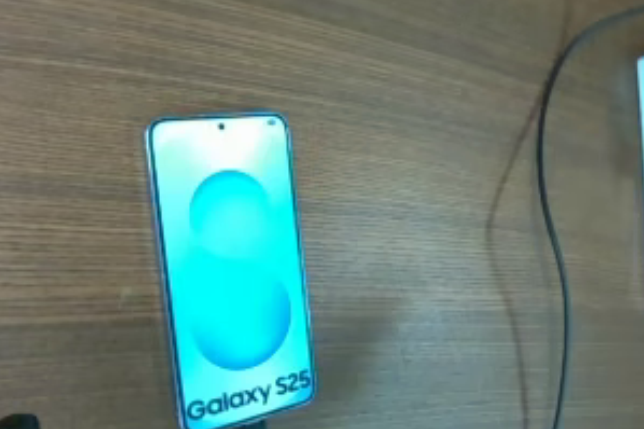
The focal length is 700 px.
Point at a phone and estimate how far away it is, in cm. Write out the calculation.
Position in the image: (222, 173)
Opposite edges: (215, 117), (249, 422)
Span in the image = √((249 - 215)² + (422 - 117)²) = 307 px
Actual span ≈ 14.6 cm
Depth = focal length × actual span / span in the image = 700 × 14.6 / 307 = 33.3 cm
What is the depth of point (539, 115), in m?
0.48
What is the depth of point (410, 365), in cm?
40.6
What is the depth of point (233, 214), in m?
0.33
